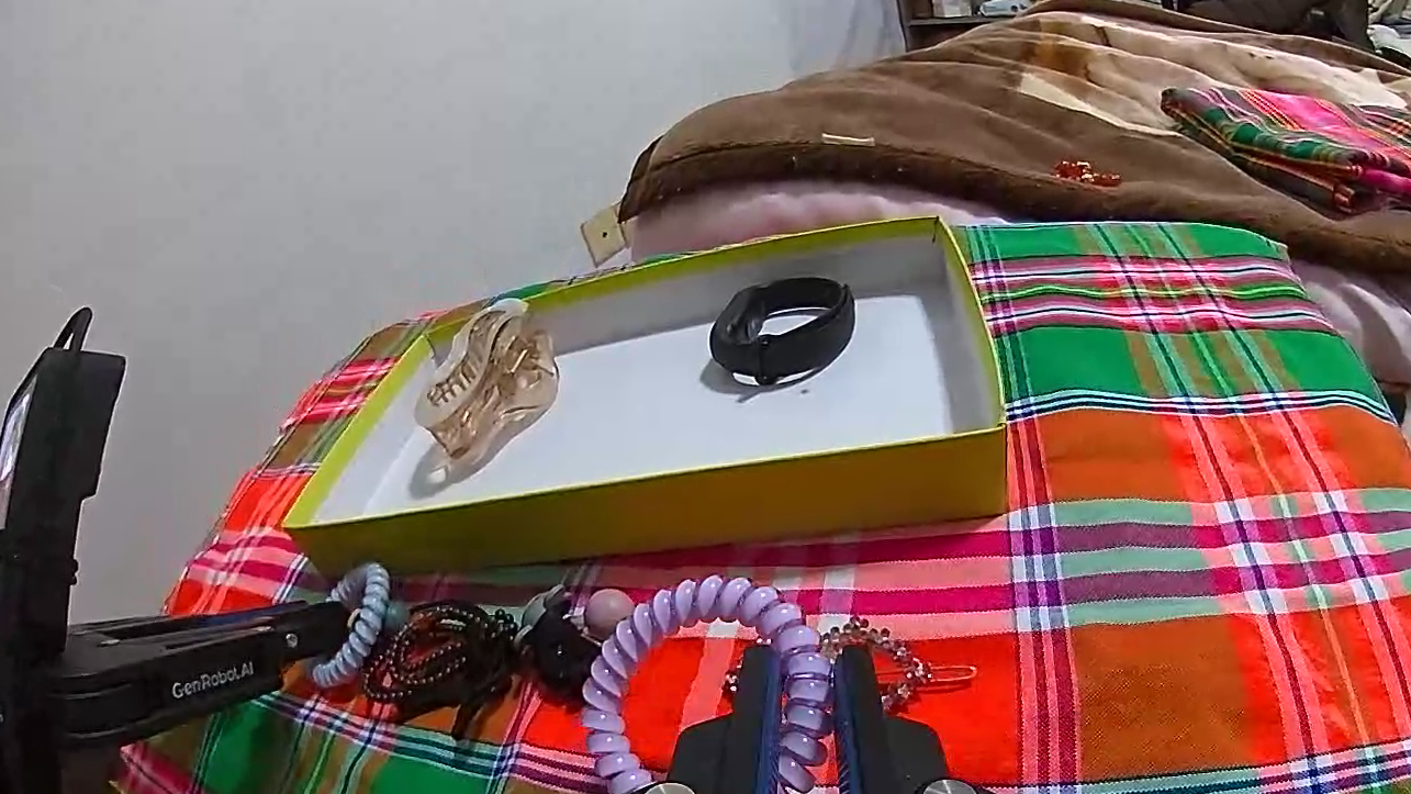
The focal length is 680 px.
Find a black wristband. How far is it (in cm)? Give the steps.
Position in the image: (740, 347)
Endpoints: (711, 347), (854, 314)
Span in the image = √((854 − 711)² + (347 − 314)²) = 147 px
Actual span ≈ 5.8 cm
Distance = focal length × actual span ÷ span in the image = 680 × 5.8 ÷ 147 = 26.8 cm
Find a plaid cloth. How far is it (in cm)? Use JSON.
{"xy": [1222, 630], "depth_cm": 14.5}
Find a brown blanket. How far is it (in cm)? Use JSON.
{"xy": [978, 114], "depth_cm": 48.7}
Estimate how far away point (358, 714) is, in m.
0.188
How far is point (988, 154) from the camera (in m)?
0.451
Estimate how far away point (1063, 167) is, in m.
0.450
